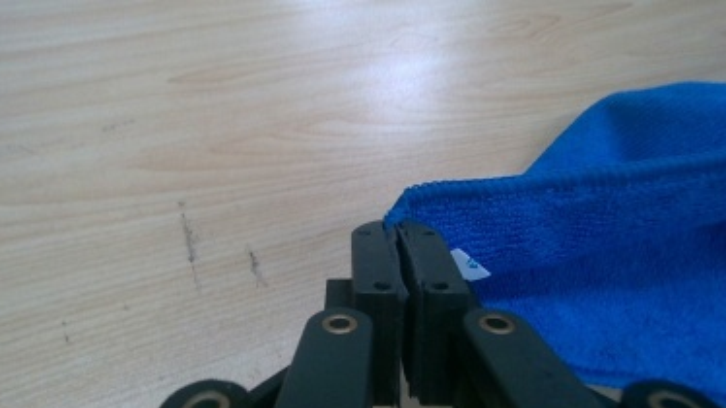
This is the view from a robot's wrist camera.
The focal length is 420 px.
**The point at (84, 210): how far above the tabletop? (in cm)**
around 0.0 centimetres

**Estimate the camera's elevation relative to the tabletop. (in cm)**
around 13.7 centimetres

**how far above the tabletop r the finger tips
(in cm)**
around 4.1 centimetres

